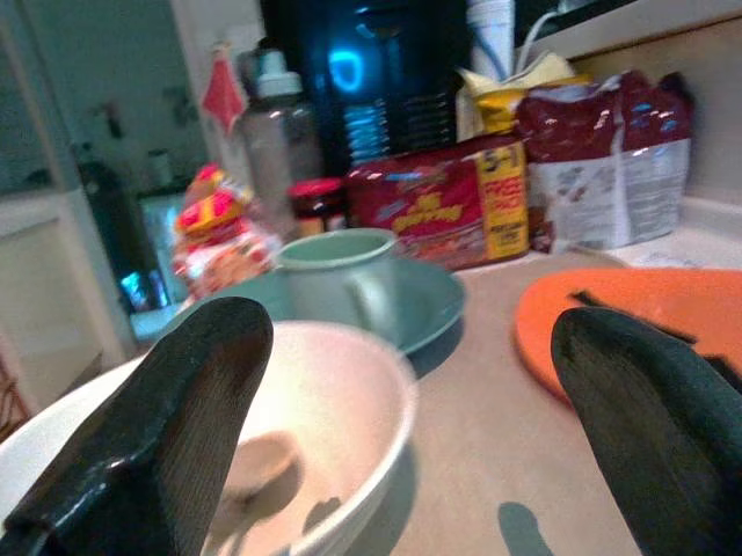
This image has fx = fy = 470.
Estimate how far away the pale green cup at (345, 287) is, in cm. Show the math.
Physical span ≈ 7.0 cm
Opposite edges: (289, 290), (395, 285)
Span in the image = sqrt((395 - 289)^2 + (290 - 285)^2) = 106 px
Depth = focal length * physical span / span in the image = 470 * 7.0 / 106 = 31.0 cm
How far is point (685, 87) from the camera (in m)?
0.47
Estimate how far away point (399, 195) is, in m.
0.46
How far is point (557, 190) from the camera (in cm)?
46.5
